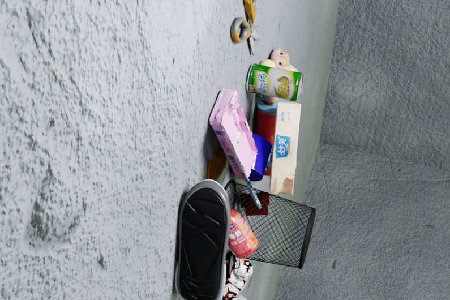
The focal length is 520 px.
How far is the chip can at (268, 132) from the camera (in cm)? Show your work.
Edge pixels: (279, 100), (265, 175)
Actual size parallel to the image plane ≈ 20.6 cm
Apparent size = √((279 − 265)² + (175 − 100)²) = 76 px
Depth = focal length × actual size ÷ apparent size = 520 × 20.6 ÷ 76 = 140.9 cm
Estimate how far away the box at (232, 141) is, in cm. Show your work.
Edge pixels: (218, 93), (259, 209)
Actual size parallel to the image plane ≈ 24.3 cm
Apparent size = √((259 − 218)² + (209 − 93)²) = 123 px
Depth = focal length × actual size ÷ apparent size = 520 × 24.3 ÷ 123 = 102.7 cm
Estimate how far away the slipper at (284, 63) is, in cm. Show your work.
Edge pixels: (276, 48), (271, 105)
Actual size parallel to the image plane ≈ 14.8 cm
Apparent size = √((276 − 271)² + (105 − 48)²) = 57 px
Depth = focal length × actual size ÷ apparent size = 520 × 14.8 ÷ 57 = 135.0 cm
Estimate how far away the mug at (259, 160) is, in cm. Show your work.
Edge pixels: (260, 135), (256, 181)
Actual size parallel to the image plane ≈ 10.5 cm
Apparent size = √((260 − 256)² + (181 − 135)²) = 46 px
Depth = focal length × actual size ÷ apparent size = 520 × 10.5 ÷ 46 = 118.7 cm
